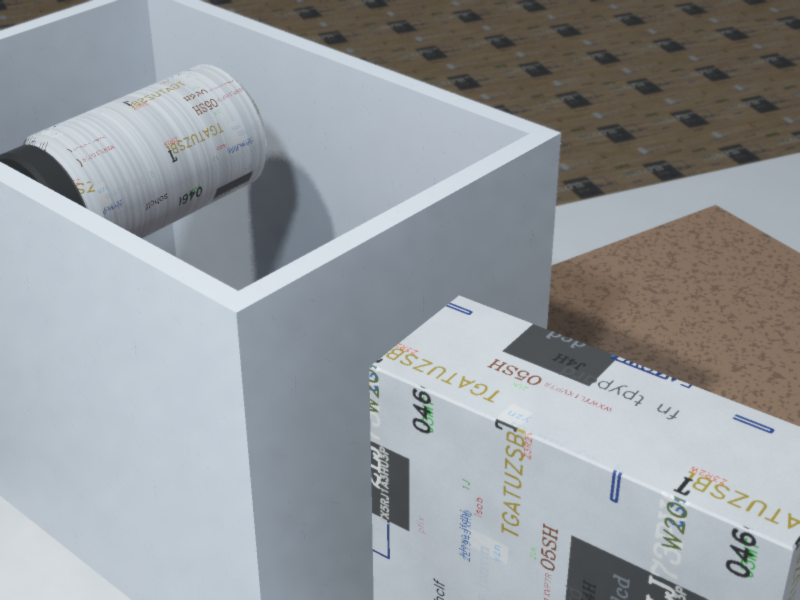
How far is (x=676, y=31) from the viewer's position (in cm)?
371.0

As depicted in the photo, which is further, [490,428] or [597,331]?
[597,331]

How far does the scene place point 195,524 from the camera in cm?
57.7

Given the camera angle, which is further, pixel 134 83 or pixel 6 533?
pixel 134 83

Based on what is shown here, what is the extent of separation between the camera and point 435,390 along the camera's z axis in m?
0.468

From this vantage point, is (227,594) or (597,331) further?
(597,331)

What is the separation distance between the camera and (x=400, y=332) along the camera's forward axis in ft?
1.866

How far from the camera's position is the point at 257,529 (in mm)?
544

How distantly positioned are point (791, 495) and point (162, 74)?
1.622 feet

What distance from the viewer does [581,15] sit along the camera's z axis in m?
3.814

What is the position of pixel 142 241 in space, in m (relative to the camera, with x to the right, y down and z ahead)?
(-0.103, -0.023, 0.526)

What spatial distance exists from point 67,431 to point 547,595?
0.866 feet

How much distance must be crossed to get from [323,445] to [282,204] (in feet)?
0.775

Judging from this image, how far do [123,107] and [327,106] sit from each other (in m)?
0.112

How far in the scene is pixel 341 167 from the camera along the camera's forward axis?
0.709m

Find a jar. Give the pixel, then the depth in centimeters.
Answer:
(152, 151), 62.8 centimeters

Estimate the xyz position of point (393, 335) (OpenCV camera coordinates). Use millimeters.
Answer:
(-3, 15, 566)

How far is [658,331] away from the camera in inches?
31.66
